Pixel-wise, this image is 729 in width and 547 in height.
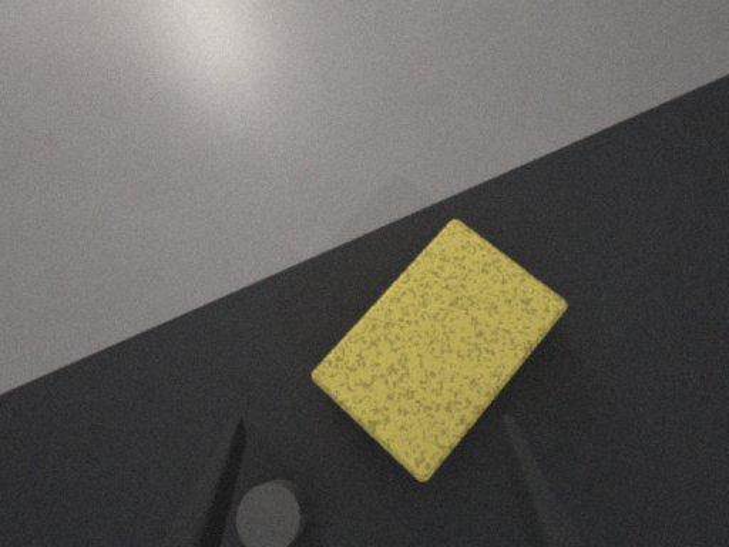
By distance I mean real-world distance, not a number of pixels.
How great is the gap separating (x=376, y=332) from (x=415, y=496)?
7.9 centimetres

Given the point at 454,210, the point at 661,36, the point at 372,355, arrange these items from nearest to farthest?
1. the point at 372,355
2. the point at 454,210
3. the point at 661,36

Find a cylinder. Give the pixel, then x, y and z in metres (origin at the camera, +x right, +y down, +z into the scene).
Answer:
[272,514], at (-0.039, 0.103, 0.213)

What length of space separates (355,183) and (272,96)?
0.08m

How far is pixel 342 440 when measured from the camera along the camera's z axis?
242 millimetres

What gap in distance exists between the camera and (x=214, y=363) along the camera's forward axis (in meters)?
0.26

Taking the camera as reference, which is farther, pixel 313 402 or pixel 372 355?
pixel 313 402

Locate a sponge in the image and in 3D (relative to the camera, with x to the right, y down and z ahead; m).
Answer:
(439, 346), at (0.033, 0.032, 0.221)

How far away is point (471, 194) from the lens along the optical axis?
279mm

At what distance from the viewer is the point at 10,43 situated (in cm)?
33.6

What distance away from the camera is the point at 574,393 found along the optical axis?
24.2 centimetres

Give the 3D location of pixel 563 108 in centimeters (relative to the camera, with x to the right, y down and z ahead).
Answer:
(11.6, -9.6, 29.3)

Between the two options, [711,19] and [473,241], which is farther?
[711,19]

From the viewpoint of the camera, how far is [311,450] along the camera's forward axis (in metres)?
0.24

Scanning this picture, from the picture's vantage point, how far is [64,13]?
0.34m

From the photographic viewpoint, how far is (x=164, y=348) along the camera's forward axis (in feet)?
0.86

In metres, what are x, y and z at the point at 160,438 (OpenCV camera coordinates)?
(-0.101, 0.081, 0.248)

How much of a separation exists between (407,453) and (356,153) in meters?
0.17

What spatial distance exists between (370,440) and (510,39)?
0.25 m
